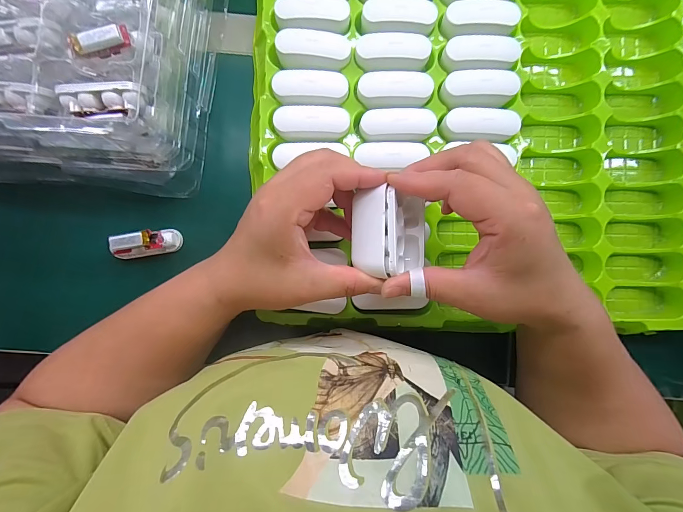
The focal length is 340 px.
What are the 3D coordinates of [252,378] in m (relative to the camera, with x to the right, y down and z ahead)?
(-0.056, 0.078, 0.214)

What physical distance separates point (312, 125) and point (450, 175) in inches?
5.59

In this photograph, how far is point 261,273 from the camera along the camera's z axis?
0.721 feet

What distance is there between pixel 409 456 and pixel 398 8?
34.6 centimetres

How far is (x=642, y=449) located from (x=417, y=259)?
214mm

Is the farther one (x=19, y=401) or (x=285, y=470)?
(x=19, y=401)

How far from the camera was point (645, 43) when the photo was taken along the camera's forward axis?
334 mm

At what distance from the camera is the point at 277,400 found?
205mm

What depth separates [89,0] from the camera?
27.5 centimetres

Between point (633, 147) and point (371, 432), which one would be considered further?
point (633, 147)

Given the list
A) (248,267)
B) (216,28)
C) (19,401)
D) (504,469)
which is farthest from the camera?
(216,28)

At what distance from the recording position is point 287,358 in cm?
23.1

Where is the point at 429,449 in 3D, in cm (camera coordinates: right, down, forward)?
(4.7, 10.4, 18.2)

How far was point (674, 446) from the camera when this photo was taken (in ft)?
0.838

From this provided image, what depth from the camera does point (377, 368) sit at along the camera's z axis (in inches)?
8.84

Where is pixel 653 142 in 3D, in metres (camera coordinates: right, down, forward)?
(0.302, -0.110, 0.327)

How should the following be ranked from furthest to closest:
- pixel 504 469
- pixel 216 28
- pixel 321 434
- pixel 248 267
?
pixel 216 28, pixel 248 267, pixel 321 434, pixel 504 469

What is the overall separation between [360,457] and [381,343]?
0.309 feet

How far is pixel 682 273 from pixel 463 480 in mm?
295

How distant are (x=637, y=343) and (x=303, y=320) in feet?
1.239

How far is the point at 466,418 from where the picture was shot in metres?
0.195

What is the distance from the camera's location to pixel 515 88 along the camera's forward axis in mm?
296

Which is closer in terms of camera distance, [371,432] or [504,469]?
[504,469]
